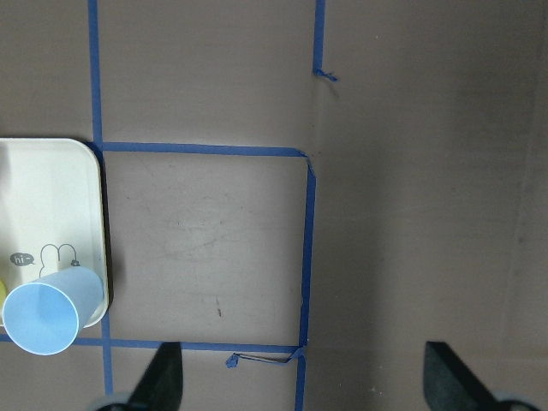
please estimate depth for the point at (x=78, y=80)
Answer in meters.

Looks like 0.430 meters.

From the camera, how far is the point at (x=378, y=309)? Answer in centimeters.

I'd estimate 47.1 centimeters.

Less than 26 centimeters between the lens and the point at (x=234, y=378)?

no

